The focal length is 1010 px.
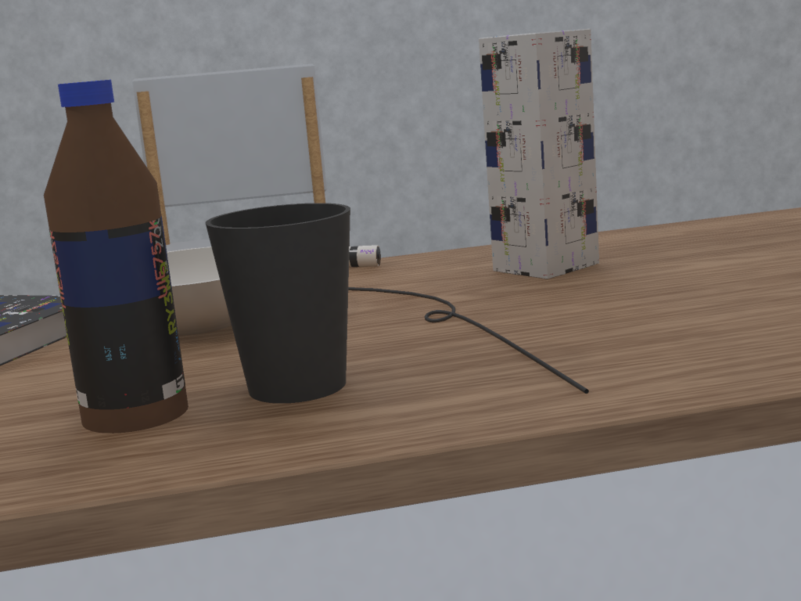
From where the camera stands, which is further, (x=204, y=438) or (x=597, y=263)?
(x=597, y=263)

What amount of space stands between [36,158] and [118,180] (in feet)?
11.20

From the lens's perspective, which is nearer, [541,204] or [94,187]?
[94,187]

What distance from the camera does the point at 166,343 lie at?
0.61m

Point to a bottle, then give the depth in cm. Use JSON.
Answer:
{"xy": [113, 271], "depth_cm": 58.0}

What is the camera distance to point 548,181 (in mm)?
879

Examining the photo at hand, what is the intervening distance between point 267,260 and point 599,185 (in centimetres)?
354.3

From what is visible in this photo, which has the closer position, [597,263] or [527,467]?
[527,467]

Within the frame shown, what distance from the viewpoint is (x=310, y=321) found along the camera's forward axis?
0.61 meters

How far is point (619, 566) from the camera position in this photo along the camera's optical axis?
1.68 meters

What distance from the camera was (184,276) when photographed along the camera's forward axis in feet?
2.96

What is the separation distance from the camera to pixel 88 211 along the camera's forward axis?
570mm

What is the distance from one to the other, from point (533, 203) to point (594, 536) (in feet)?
3.47

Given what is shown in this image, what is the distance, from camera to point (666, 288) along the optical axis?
0.83m

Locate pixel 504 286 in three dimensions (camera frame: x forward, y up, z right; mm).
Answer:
(885, 13, 92)

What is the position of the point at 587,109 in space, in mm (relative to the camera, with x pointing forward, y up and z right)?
(901, 171, 167)

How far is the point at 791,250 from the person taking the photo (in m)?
0.93

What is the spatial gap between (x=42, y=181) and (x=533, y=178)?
3.24m
